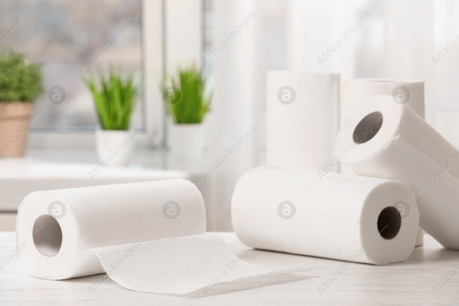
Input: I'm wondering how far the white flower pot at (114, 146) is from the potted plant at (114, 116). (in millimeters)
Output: approximately 62 millimeters
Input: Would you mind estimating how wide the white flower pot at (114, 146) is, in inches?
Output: approximately 3.2 inches
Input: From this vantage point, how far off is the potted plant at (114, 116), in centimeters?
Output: approximately 175.0 centimeters
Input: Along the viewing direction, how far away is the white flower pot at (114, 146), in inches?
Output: approximately 68.6 inches
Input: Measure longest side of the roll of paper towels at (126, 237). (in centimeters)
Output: approximately 34.3 centimeters
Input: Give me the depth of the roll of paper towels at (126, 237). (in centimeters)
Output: approximately 103.1 centimeters
